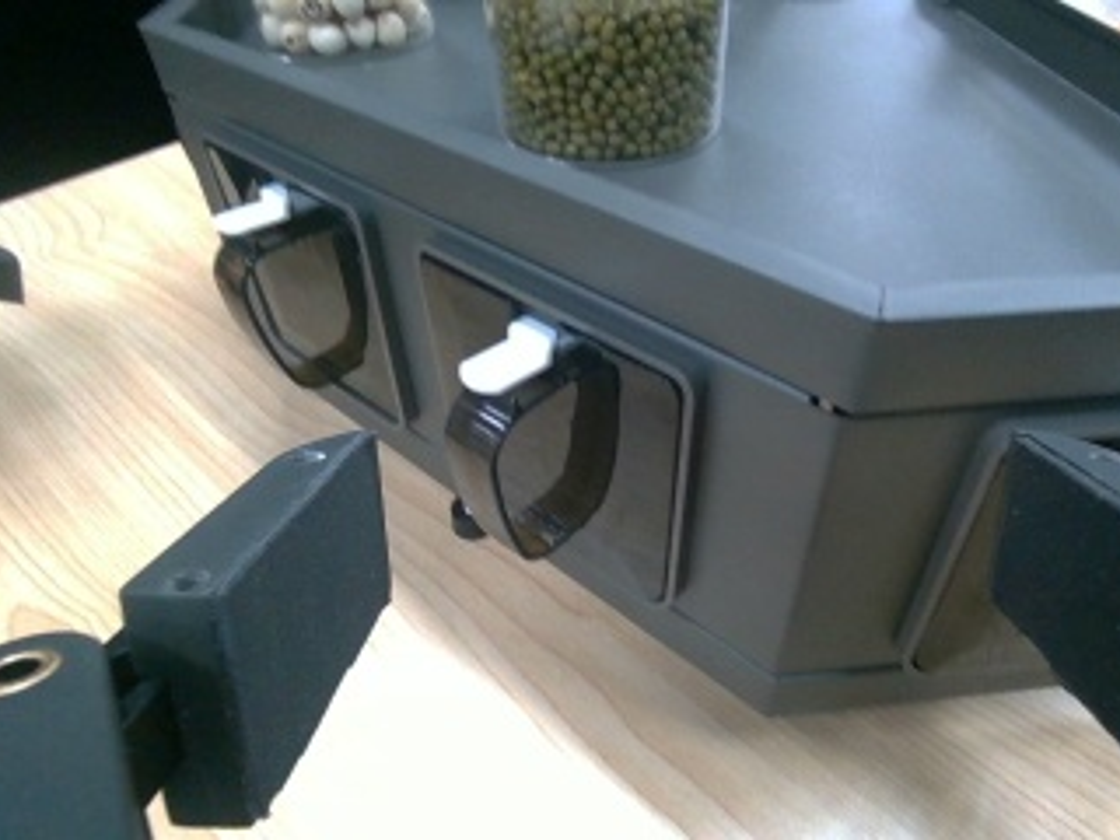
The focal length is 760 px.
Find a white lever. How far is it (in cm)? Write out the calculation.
Pixel: (516, 358)
Endpoints: (470, 391), (550, 329)
Apparent size = √((550 − 470)² + (391 − 329)²) = 101 px
Real size ≈ 2.3 cm
Depth = focal length × real size ÷ apparent size = 760 × 2.3 ÷ 101 = 17.3 cm
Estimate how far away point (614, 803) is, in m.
0.207
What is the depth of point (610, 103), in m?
0.193
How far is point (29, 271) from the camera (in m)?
0.411
